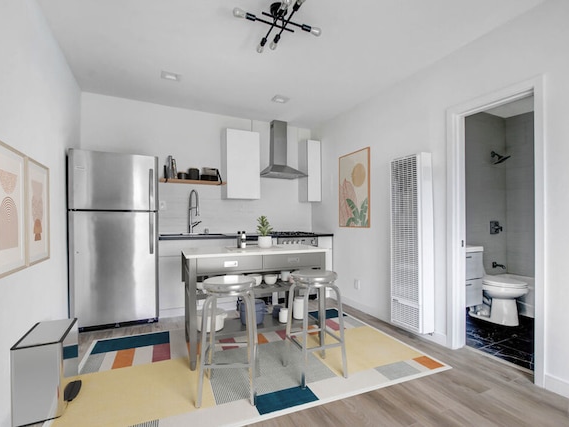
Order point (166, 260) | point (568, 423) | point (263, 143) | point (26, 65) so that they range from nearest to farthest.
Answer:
point (568, 423) < point (26, 65) < point (166, 260) < point (263, 143)

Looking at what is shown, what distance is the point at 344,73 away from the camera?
3028 millimetres

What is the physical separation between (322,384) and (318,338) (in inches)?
30.3

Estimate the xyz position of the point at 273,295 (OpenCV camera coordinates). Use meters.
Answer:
(-0.13, 1.02, 3.70)

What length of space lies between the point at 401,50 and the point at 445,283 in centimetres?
213

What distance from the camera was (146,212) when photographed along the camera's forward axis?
3304 mm

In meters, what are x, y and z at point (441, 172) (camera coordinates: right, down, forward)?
(1.46, -0.38, 2.67)

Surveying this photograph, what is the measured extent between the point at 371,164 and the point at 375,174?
15 centimetres

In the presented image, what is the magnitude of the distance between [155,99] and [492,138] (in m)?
4.53

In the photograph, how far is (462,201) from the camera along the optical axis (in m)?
2.57

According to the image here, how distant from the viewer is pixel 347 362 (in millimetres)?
2342

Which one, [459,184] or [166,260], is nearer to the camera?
[459,184]

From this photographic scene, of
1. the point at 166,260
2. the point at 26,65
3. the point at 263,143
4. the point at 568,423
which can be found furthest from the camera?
the point at 263,143

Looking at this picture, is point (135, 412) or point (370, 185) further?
point (370, 185)

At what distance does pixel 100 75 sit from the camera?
3.20m

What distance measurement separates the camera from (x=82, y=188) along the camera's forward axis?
306 cm

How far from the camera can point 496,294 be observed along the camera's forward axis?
3.12 meters

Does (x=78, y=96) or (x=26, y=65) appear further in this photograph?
(x=78, y=96)

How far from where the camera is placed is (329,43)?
2504 millimetres

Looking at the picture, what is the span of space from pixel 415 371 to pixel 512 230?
2898mm

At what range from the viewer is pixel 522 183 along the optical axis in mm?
3817

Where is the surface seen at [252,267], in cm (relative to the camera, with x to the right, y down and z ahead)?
(-25, 43, 240)

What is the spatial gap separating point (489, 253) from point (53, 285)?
4.81 meters
